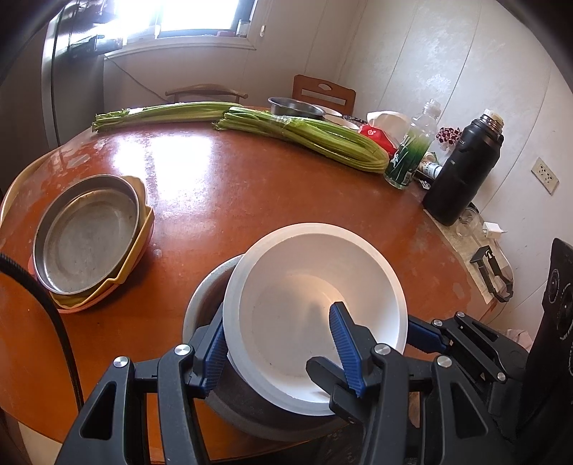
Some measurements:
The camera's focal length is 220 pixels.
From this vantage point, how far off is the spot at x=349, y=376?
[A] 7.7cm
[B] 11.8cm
[A]
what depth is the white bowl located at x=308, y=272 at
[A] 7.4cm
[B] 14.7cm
[B]
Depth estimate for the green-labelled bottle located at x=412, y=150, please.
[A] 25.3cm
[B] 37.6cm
[B]
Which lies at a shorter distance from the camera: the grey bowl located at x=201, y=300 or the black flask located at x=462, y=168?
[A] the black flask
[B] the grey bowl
[B]
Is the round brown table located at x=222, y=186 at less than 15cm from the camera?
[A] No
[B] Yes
[A]
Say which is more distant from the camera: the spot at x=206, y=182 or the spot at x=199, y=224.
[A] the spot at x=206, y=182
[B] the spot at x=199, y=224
[A]
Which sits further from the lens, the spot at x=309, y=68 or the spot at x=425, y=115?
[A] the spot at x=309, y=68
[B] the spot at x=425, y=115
[A]
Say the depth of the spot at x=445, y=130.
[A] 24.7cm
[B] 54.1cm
[B]
